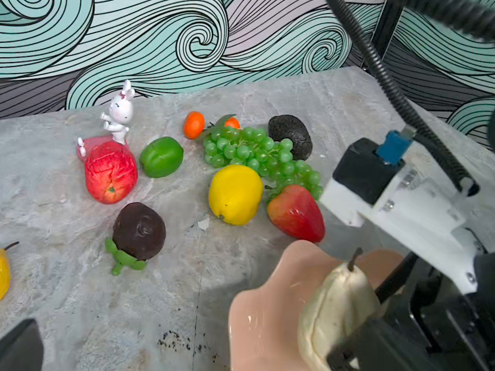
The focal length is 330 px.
Would rotating the camera to the right push the cream knobbly pear-shaped fruit seen at [335, 313] further from the centre of view?

no

Left or right: which direction should I push the cream knobbly pear-shaped fruit seen at [335, 313] to widen its gap from the photo's centre line?

right

For an observer way out past the strawberry seen at [295, 212] and the cream knobbly pear-shaped fruit seen at [335, 313], facing the camera, which would be the background object, the cream knobbly pear-shaped fruit seen at [335, 313] or the strawberry seen at [295, 212]?

the cream knobbly pear-shaped fruit

